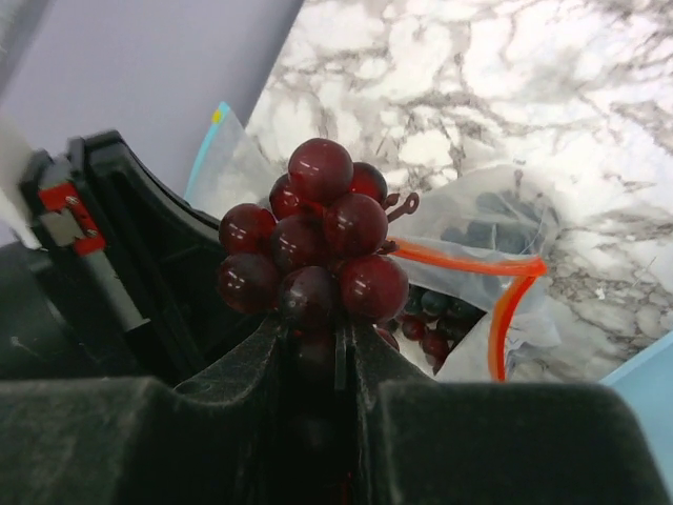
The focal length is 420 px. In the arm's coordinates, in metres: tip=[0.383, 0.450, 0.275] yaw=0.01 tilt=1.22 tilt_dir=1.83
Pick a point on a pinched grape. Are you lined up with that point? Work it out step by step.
Pinched grape: pixel (355, 221)
Where the gripper would land if it went straight down: (319, 305)
Error right in the image ≈ 0.031 m
Error up in the image ≈ 0.018 m
Image right, in the arm's axes = (cos(yaw), sin(yaw)) = (cos(0.01), sin(0.01)) = (1.000, 0.010)
Image up, in the arm's axes = (-sin(yaw), cos(yaw)) = (-0.010, 1.000)
Move = error right × image right + error up × image up = 0.031 × (1.000, 0.010) + 0.018 × (-0.010, 1.000) = (0.031, 0.018) m
New position = tip + move = (0.383, 0.450) + (0.031, 0.018) = (0.414, 0.468) m
Length of the move = √(0.031² + 0.018²) = 0.036 m
Lined up (within 0.02 m)? 0.036 ≥ 0.02, so no
